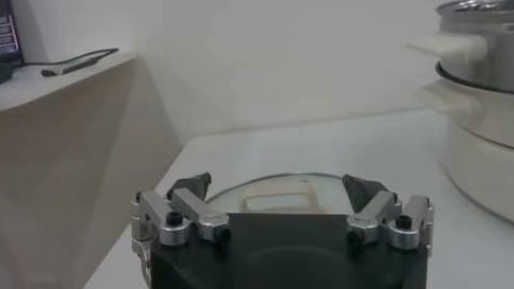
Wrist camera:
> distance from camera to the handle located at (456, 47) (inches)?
13.4
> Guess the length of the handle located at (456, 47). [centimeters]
8.1
